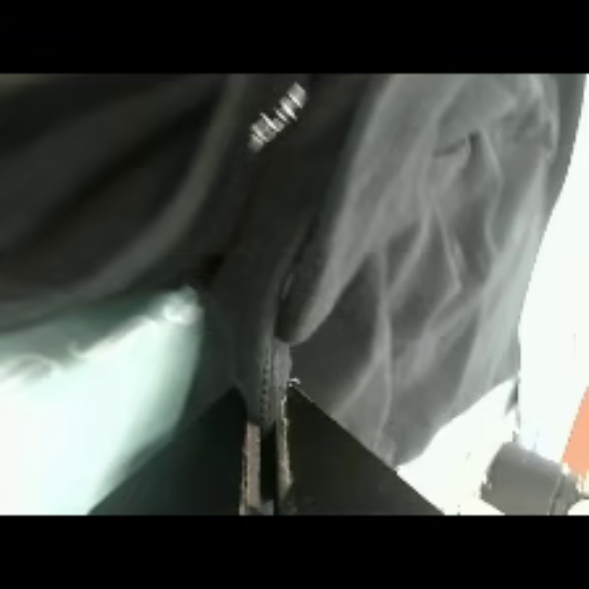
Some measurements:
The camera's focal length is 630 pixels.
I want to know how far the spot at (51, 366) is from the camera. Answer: approximately 0.163 m
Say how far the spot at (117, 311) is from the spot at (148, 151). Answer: approximately 0.045 m
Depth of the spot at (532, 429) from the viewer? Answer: approximately 0.846 m
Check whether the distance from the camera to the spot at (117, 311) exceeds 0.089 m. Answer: yes
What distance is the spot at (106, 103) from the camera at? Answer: approximately 0.155 m
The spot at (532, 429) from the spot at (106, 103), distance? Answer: approximately 0.822 m
